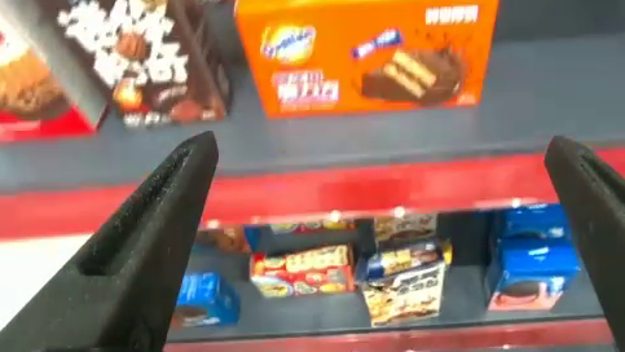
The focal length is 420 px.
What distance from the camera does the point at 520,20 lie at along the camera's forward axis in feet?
1.30

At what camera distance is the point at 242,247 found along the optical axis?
729mm

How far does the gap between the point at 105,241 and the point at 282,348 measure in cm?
63.2

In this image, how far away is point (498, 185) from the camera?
1.035ft

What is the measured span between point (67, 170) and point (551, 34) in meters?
0.43

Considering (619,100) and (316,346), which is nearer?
(619,100)

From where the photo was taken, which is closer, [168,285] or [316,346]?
[168,285]

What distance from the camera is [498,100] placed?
0.34 m

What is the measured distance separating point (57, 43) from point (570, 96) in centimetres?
39.2

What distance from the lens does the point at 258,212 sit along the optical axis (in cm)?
34.4

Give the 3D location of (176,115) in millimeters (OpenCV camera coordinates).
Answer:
(-109, -49, 361)

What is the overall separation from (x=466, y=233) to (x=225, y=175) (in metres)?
0.51

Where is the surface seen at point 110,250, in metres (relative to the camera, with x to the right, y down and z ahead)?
(-0.039, 0.015, 0.088)

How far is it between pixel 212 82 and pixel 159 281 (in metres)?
0.26

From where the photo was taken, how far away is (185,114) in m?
0.36

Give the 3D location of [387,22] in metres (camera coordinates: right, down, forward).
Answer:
(0.050, -0.101, 0.281)

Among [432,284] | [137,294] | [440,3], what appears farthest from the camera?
[432,284]

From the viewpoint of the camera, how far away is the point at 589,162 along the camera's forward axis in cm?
10.3

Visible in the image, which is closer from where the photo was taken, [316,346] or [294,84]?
[294,84]

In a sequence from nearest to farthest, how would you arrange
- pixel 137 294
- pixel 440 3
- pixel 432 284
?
pixel 137 294 → pixel 440 3 → pixel 432 284

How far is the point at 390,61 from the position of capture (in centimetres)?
30.6

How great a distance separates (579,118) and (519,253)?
0.946ft

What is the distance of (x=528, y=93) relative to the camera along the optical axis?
0.34m
